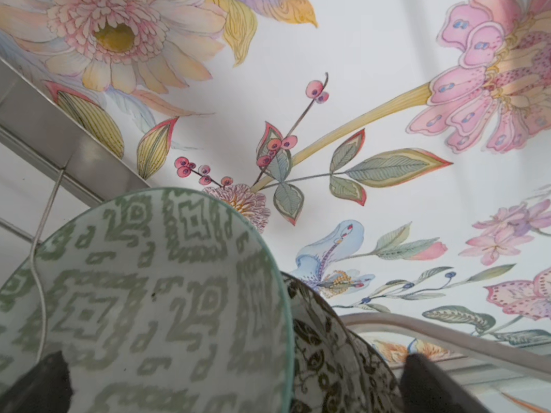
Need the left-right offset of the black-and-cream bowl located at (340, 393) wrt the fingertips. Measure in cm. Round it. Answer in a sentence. In the left-right direction, the black-and-cream bowl located at (340, 393) is displaced from the claw by 6 cm to the right.
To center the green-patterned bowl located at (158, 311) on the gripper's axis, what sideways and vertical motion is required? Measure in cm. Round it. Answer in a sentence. The sideways and vertical offset from the gripper's axis to the green-patterned bowl located at (158, 311) is 3 cm to the left and 3 cm down.
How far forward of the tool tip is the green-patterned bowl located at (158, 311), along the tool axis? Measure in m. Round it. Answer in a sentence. The approach depth from the fingertips to the green-patterned bowl located at (158, 311) is about 0.05 m.
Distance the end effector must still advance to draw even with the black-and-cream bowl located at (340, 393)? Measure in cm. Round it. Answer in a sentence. Looking down the gripper's axis, the fingertips are behind the black-and-cream bowl located at (340, 393) by 5 cm.
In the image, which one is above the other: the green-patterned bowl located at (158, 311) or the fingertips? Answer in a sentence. In the image, the green-patterned bowl located at (158, 311) is above the fingertips.
